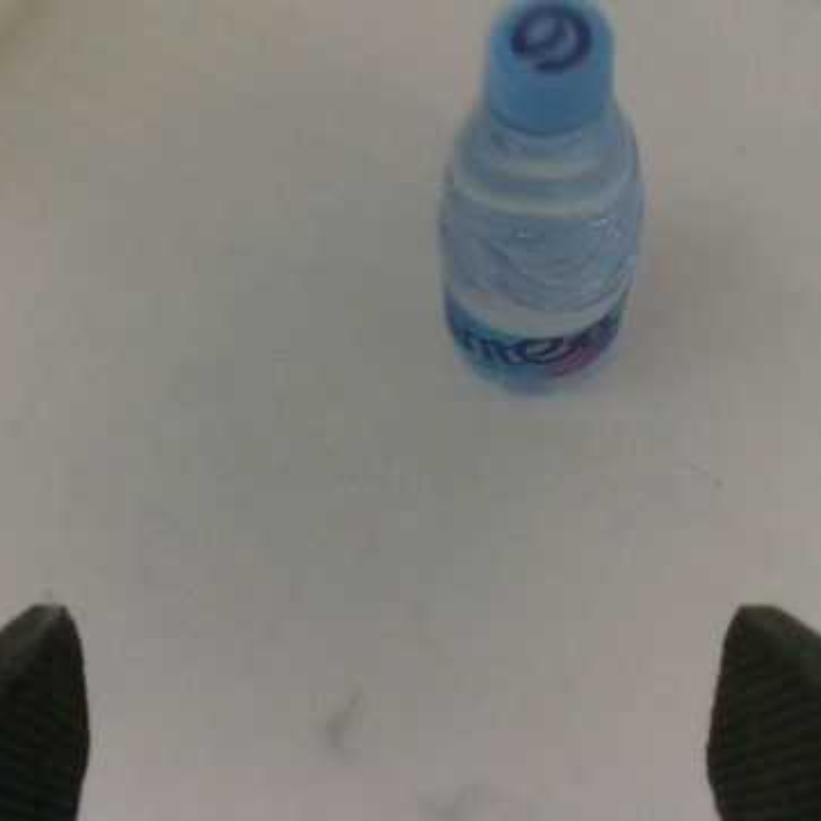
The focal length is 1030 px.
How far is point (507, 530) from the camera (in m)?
0.372
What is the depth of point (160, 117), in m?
0.451
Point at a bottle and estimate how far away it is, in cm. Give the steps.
Pixel: (541, 217)
Edge pixels: (443, 193), (644, 193)
Size in the image = 644 − 443 = 201 px
Real size ≈ 5.8 cm
Depth = focal length × real size ÷ size in the image = 1030 × 5.8 ÷ 201 = 29.7 cm
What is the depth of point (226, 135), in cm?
44.4
